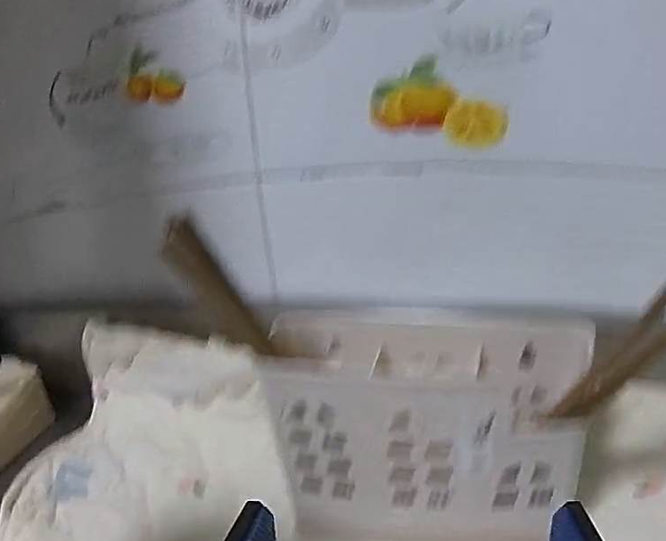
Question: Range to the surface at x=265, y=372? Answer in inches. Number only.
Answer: 12.2

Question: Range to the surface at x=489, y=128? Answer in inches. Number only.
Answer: 14.9

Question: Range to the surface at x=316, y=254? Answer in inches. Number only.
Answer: 18.1

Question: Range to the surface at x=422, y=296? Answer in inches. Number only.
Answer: 17.3

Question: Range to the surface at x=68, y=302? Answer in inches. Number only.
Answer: 22.7

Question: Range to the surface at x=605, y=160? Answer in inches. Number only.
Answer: 13.9

